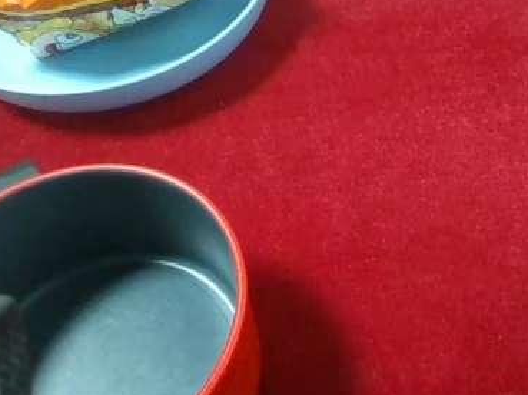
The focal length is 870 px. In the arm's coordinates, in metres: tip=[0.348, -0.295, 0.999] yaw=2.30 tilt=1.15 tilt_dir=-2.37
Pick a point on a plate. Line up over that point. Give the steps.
Plate: at (113, 70)
Spot straight below the gripper: below the image
Offset right in the image ≈ -0.144 m
Offset up in the image ≈ 0.331 m
Image right, in the arm's axes = (cos(yaw), sin(yaw)) = (cos(2.30), sin(2.30)) = (-0.666, 0.746)
Image up, in the arm's axes = (-sin(yaw), cos(yaw)) = (-0.746, -0.666)
Move = offset right · image right + offset up · image up = -0.144 · (-0.666, 0.746) + 0.331 · (-0.746, -0.666) = (-0.151, -0.328) m
Goal = tip + move = (0.348, -0.295) + (-0.151, -0.328) = (0.197, -0.623) m
Distance to move = √((-0.151)² + (-0.328)²) = 0.361 m
Lined up already (within 0.02 m)? 0.361 ≥ 0.02, so no
